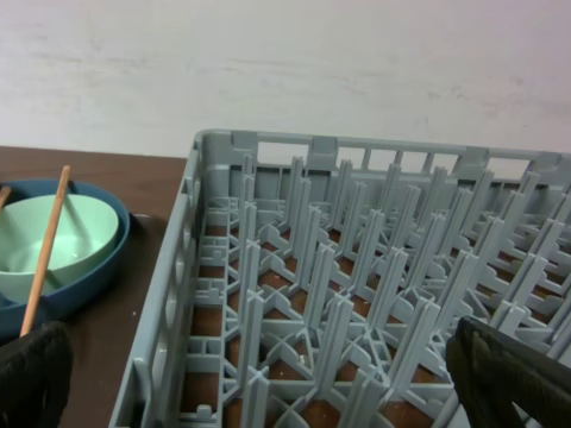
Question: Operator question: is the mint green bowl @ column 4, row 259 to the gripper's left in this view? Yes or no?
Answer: yes

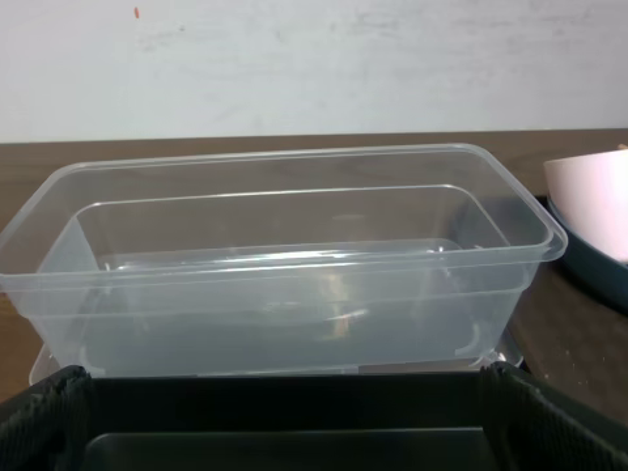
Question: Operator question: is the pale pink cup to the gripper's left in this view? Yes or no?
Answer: no

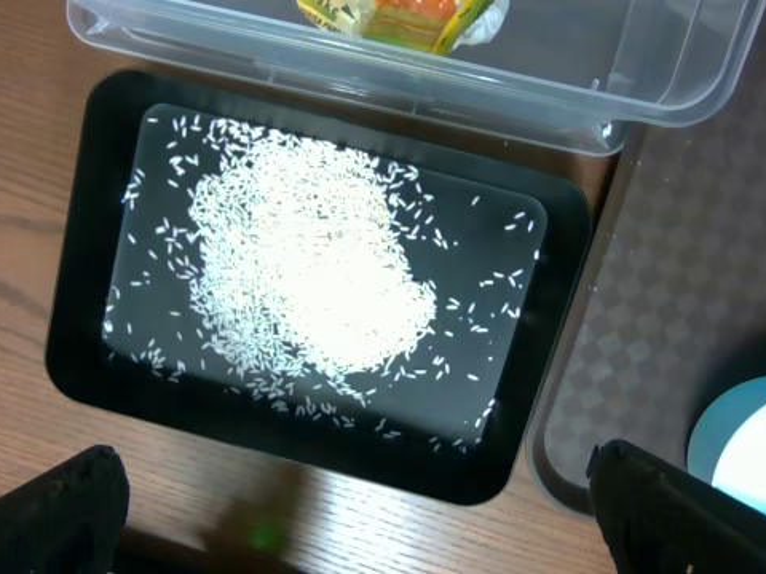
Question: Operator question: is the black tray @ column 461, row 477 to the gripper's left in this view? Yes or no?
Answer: no

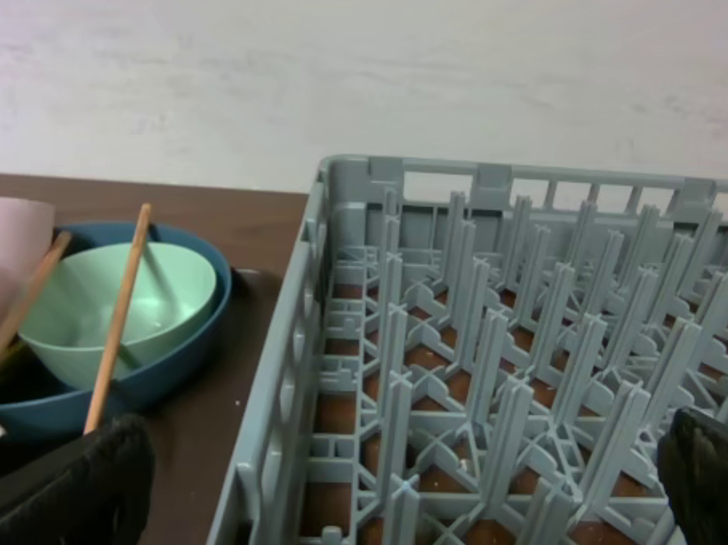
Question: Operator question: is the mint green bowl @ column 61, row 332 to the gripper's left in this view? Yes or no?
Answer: yes

